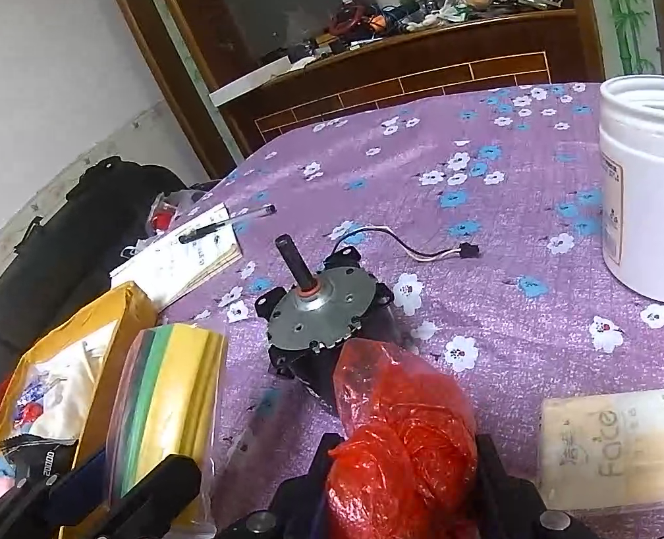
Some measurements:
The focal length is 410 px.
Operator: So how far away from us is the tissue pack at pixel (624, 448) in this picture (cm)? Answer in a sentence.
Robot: It's 10.5 centimeters away.
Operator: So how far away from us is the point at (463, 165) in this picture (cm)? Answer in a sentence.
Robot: It's 36.2 centimeters away.
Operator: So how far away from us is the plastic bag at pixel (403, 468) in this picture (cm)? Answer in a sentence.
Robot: It's 8.8 centimeters away.
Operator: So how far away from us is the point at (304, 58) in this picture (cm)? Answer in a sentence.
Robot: It's 127.0 centimeters away.
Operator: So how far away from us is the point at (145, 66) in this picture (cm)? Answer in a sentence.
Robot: It's 162.0 centimeters away.
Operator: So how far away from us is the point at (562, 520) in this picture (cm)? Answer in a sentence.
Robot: It's 6.2 centimeters away.
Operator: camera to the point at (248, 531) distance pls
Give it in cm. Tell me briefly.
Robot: Roughly 7.0 centimeters from the viewpoint.
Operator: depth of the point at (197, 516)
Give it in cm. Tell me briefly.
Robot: Depth: 12.6 centimeters.
